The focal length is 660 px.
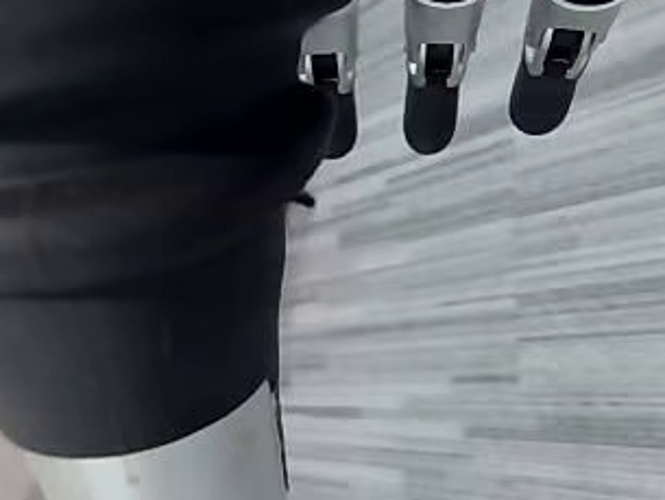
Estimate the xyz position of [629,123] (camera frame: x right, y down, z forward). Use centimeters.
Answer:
(31.6, -13.4, 70.9)

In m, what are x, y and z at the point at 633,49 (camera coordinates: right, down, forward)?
(0.325, -0.217, 0.724)

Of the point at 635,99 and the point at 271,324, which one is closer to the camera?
the point at 271,324

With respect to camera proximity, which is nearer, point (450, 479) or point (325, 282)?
point (450, 479)

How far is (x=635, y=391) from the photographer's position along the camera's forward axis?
0.645 metres

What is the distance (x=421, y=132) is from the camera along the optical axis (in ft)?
0.676

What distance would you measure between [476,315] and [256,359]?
0.766m

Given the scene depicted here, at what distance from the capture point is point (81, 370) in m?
0.060

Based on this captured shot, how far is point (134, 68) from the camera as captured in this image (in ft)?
0.150

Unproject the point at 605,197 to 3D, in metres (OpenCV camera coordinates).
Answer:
(0.293, -0.056, 0.711)

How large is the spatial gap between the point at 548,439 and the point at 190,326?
0.718m

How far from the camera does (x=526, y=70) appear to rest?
0.163 m

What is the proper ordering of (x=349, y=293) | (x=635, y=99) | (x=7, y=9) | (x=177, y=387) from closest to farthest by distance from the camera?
(x=7, y=9)
(x=177, y=387)
(x=635, y=99)
(x=349, y=293)

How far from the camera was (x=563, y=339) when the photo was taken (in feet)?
2.346

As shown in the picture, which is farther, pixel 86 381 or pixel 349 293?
pixel 349 293

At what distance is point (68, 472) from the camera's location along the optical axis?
0.067 m

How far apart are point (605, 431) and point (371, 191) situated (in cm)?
50.4

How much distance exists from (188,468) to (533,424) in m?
0.717

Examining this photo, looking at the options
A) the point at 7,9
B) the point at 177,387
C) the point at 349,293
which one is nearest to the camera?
the point at 7,9

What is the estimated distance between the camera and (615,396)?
2.164ft

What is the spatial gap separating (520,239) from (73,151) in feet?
2.546

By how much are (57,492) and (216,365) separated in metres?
0.024

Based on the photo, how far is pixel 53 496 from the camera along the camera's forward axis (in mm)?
71
